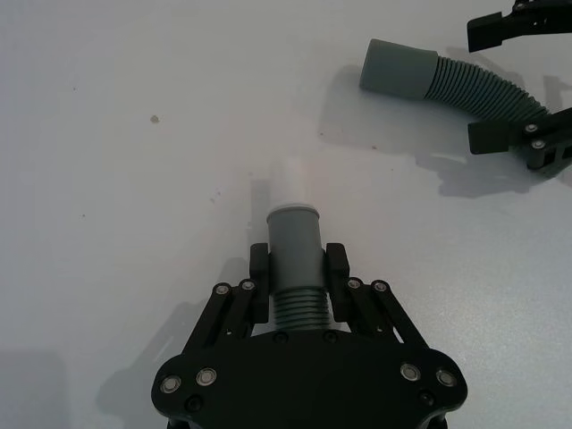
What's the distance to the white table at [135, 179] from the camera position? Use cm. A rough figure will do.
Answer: 19
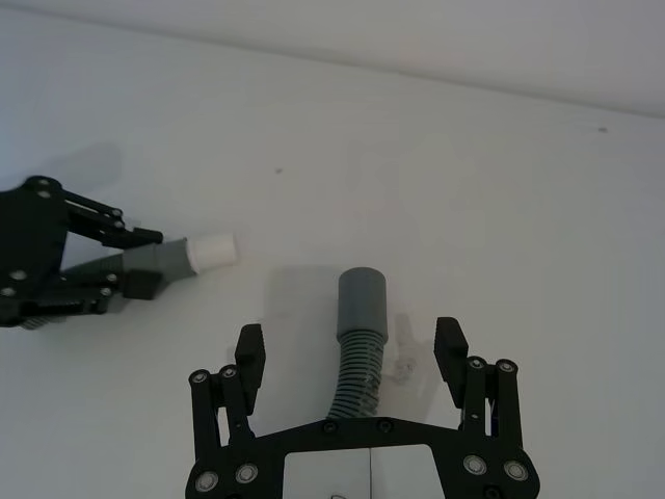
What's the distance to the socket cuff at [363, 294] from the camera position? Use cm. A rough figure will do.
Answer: 24
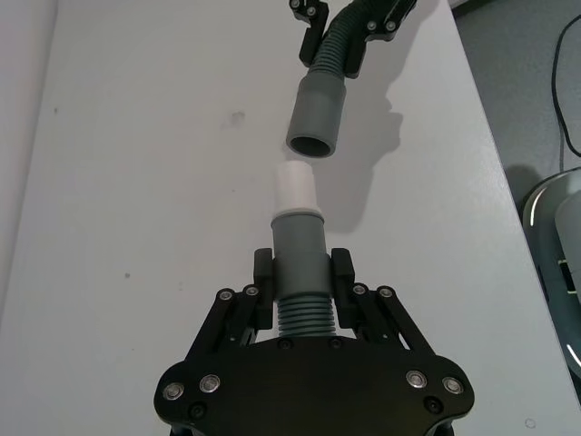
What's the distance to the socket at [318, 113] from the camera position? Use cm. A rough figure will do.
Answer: 18
